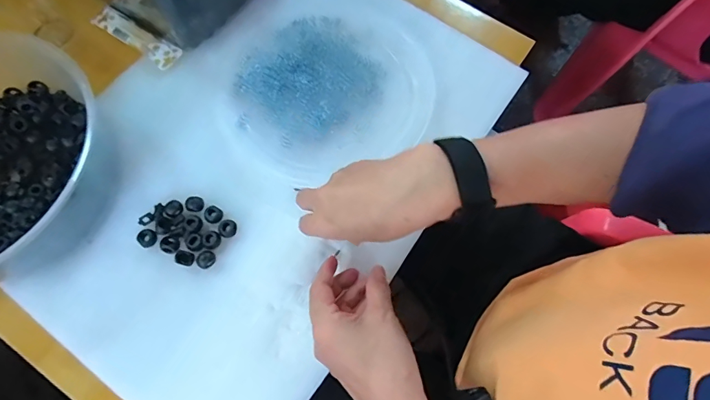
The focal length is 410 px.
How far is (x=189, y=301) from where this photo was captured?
0.393 metres

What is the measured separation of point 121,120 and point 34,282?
0.579ft

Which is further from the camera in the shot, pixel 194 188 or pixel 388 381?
pixel 194 188

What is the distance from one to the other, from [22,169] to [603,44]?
0.908m

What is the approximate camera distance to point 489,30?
0.553m

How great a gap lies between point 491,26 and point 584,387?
467mm

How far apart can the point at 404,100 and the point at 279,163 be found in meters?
0.162

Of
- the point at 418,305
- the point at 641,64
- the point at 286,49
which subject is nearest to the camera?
the point at 286,49

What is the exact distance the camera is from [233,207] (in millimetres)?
425

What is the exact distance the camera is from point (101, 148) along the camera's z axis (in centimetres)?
42.0

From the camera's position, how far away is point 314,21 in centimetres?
50.7

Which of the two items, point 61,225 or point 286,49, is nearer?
point 61,225

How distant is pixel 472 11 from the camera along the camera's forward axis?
55.0 centimetres

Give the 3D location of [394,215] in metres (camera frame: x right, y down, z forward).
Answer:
(0.030, 0.012, 0.313)

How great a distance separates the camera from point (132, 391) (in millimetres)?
363

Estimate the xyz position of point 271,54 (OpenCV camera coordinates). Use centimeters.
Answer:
(-9.9, -17.2, 48.6)

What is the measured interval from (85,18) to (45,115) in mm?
163

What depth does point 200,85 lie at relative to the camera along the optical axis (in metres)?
0.466

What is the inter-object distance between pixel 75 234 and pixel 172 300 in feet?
0.383

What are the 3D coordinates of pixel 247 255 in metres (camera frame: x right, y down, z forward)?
(-0.108, 0.056, 0.413)

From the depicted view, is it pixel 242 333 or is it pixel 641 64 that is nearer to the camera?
pixel 242 333

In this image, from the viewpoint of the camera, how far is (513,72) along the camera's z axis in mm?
503

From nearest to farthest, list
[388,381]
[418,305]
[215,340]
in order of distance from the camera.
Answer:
[388,381]
[215,340]
[418,305]
